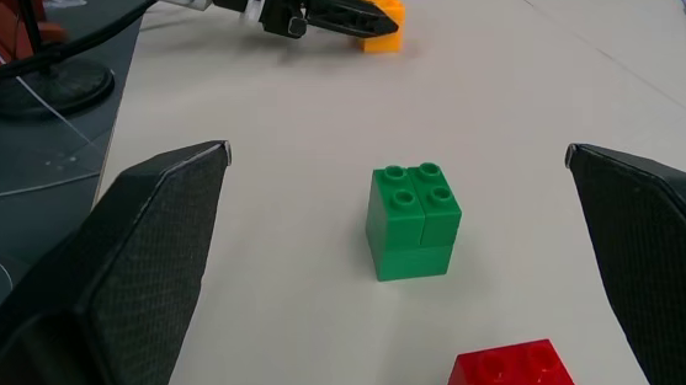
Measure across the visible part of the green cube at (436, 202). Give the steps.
True span ≈ 3.7 cm
Endpoints: (430, 162), (443, 246)
Span in pixels = √((443 - 430)² + (246 - 162)²) = 85 px
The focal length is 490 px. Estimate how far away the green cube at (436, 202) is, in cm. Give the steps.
Depth = focal length × true span / span in pixels = 490 × 3.7 / 85 = 21.3 cm
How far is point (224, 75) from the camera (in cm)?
34.8
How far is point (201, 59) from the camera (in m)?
0.363
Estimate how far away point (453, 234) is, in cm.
20.3
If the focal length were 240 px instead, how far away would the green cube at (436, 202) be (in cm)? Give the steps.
Depth = focal length × true span / span in pixels = 240 × 3.7 / 85 = 10.4 cm
